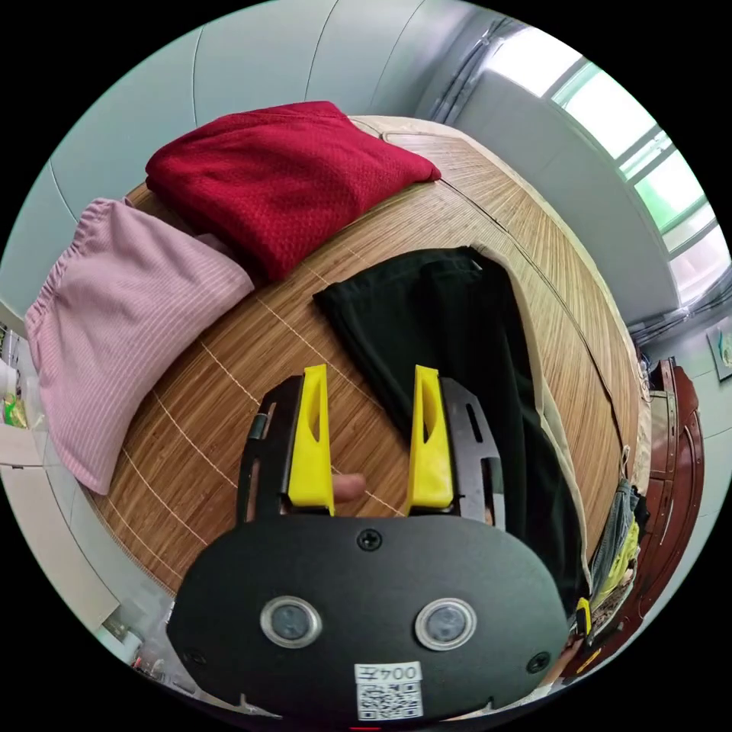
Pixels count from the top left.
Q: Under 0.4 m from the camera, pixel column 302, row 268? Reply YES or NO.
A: YES
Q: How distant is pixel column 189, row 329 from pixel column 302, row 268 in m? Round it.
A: The Euclidean distance from pixel column 302, row 268 to pixel column 189, row 329 measures 0.14 m.
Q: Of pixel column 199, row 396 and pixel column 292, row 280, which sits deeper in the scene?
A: Looking at pixel column 199, row 396 and pixel column 292, row 280, the one further back is pixel column 292, row 280.
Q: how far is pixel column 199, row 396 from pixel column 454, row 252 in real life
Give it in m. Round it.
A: A string stretched from pixel column 454, row 252 to pixel column 199, row 396 would measure 0.37 m.
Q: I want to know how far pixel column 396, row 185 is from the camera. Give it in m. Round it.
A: Looking through the camera, pixel column 396, row 185 is about 0.26 m away.
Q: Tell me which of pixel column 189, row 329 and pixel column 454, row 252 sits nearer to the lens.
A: Between pixel column 189, row 329 and pixel column 454, row 252, the one more in the foreground is pixel column 189, row 329.
